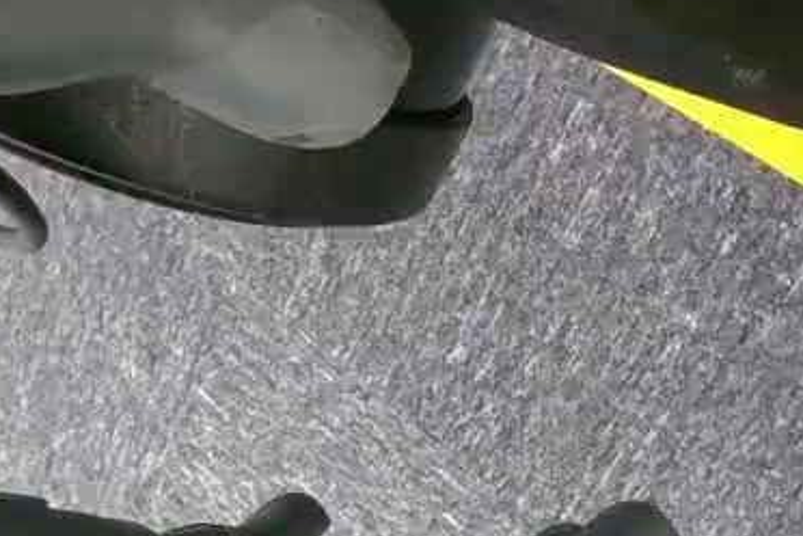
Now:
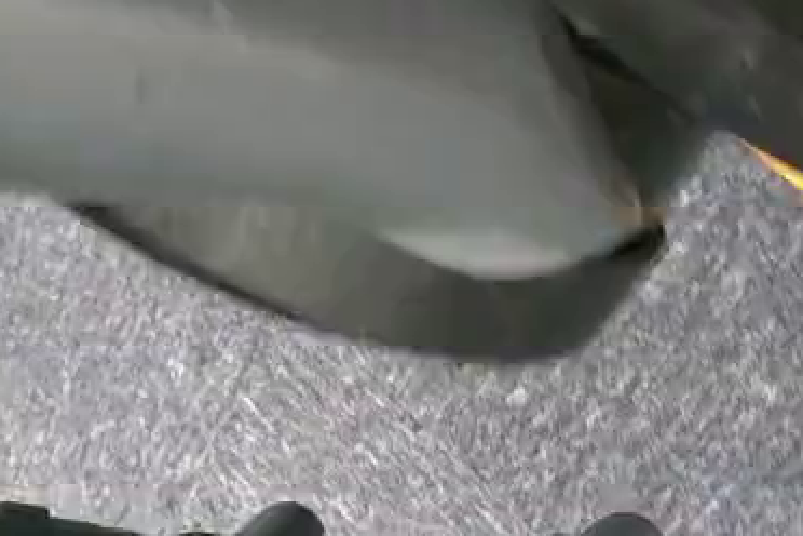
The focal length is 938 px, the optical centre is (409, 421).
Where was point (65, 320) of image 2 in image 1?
[15, 336]
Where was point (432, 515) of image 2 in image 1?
[390, 480]
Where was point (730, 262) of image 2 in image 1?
[640, 200]
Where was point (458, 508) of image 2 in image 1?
[414, 470]
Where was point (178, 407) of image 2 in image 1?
[135, 407]
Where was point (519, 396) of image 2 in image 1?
[459, 354]
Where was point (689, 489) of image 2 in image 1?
[628, 422]
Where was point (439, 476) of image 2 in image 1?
[393, 441]
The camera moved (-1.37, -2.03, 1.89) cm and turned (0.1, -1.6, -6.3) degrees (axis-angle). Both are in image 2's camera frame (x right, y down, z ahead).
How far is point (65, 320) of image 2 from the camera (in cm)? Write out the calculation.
Same point in image 1: (15, 336)
Lens distortion: small
Corrected for the turn = (15, 336) rotated by (-0.1, 1.6, 6.3) degrees = (57, 298)
Parallax in y = 298 - 320 = -22 px
Pixels from centre = 298 - 421 = -123 px
Depth = (focal length * move down - pixels from centre * move ahead) / parallax = (938 * (-2.03) - (-123) * 1.89) / (-22) = (-1904.14 - (-232.47)) / (-22) = -1671.67 / (-22) = 76.0 cm
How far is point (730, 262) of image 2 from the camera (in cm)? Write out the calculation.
Same point in image 1: (640, 200)
Lens distortion: small
Corrected for the turn = (640, 200) rotated by (-0.1, 1.6, 6.3) degrees = (691, 228)
Parallax in x = 691 - 730 = -39 px
Pixels from centre = 691 - 409 = 282 px
Depth = (focal length * move right - pixels from centre * move ahead) / parallax = (938 * (-1.37) - 282 * 1.89) / (-39) = (-1285.06 - 532.98) / (-39) = -1818.04 / (-39) = 46.6 cm
